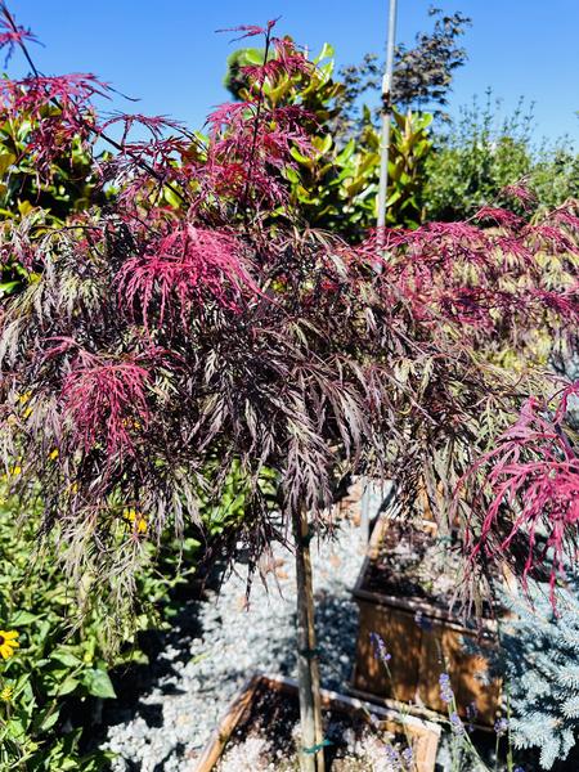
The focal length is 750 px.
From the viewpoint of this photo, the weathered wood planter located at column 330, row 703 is 1.83 metres away.
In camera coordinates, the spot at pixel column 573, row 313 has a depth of 1.60 metres.
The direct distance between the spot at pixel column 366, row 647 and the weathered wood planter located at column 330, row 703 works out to 0.20 metres.
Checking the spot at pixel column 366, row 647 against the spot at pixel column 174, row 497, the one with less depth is the spot at pixel column 174, row 497.
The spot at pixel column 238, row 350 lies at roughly 1.26 metres from the camera.
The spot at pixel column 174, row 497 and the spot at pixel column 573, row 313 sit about 0.94 metres from each other.
